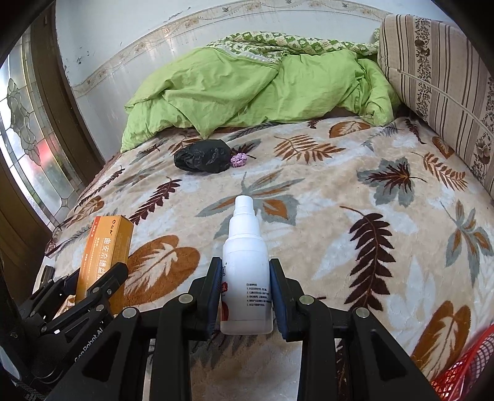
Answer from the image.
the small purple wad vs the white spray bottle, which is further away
the small purple wad
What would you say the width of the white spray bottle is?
About 0.028 m across.
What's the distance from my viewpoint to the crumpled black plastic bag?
0.350 m from the camera.
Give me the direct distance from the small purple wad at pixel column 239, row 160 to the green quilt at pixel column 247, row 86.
Roughly 0.310 m.
